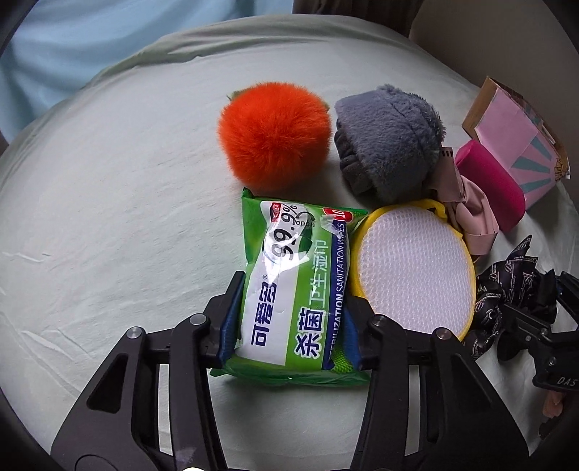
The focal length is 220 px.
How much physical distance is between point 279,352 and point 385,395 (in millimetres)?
50

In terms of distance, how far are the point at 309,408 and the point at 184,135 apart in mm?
254

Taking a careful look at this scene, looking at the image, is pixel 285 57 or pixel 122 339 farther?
pixel 285 57

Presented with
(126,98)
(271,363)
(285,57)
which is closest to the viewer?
(271,363)

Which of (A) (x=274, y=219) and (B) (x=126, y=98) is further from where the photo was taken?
(B) (x=126, y=98)

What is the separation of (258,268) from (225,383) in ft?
0.232

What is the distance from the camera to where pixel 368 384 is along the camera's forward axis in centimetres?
10.1

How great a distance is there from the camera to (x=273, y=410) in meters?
0.091

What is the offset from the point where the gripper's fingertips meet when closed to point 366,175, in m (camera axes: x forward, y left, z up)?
(0.015, -0.055, 0.071)

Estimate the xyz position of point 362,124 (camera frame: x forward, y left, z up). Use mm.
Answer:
(124, -47, 66)

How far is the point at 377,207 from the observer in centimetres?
16.9

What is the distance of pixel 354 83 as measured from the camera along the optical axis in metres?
0.302

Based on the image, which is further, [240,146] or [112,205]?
[112,205]

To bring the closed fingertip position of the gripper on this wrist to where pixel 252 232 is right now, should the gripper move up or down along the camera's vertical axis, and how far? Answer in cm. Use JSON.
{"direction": "up", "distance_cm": 3.2}

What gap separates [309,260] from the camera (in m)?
0.102

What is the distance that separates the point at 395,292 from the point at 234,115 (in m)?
0.147

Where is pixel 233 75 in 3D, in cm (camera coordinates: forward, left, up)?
(28.5, 8.6, 24.2)

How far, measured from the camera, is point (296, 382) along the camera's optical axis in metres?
0.093

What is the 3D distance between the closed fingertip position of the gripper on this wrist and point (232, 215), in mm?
62

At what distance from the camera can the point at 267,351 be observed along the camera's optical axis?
0.083 meters

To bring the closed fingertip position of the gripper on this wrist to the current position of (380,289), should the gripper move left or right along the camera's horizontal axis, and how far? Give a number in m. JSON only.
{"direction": "right", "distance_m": 0.055}

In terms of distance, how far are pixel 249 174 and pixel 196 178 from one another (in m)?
0.062

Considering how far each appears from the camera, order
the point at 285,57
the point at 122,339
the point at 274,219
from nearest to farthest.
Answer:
the point at 122,339, the point at 274,219, the point at 285,57

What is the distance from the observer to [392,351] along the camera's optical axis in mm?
61

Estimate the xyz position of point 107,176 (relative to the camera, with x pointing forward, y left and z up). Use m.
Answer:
(0.165, 0.183, 0.052)

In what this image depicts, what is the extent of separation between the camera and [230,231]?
147 millimetres
